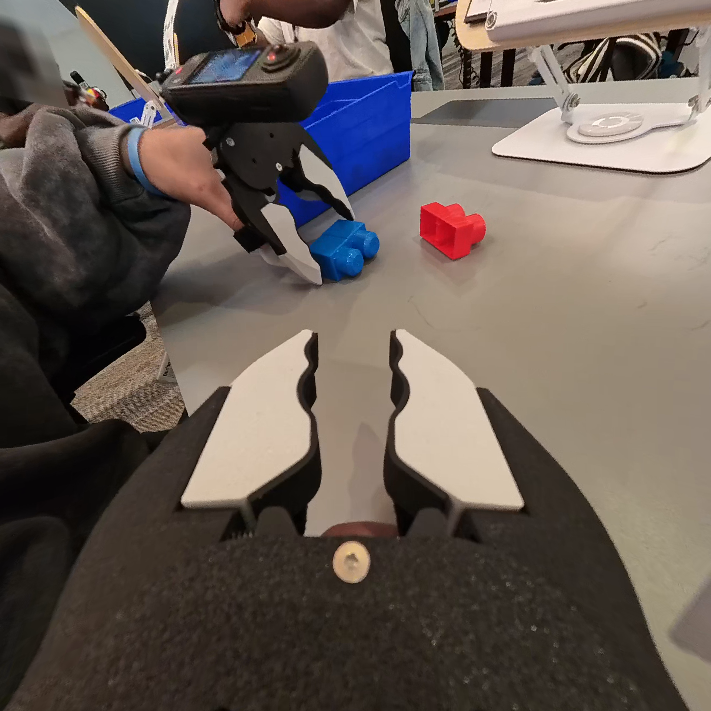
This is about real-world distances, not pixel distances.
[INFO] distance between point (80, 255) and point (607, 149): 56.7 centimetres
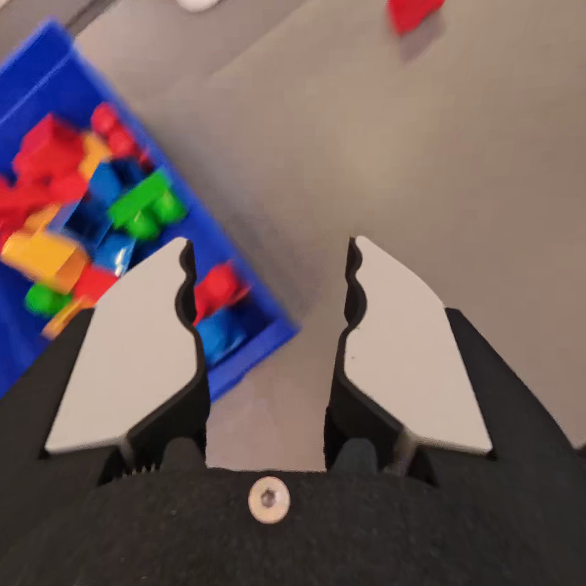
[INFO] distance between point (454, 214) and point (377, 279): 20.3 centimetres
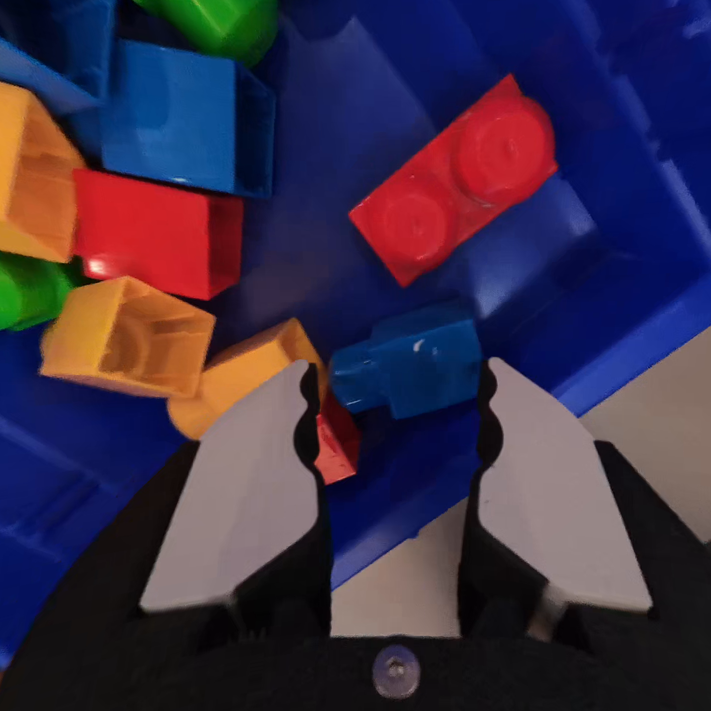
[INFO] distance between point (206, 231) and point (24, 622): 12.1 centimetres
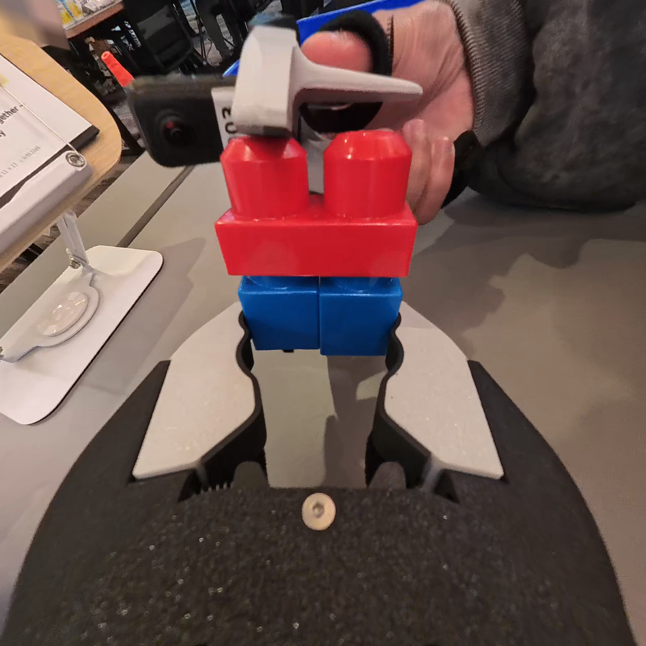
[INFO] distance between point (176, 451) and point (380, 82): 12.0 centimetres
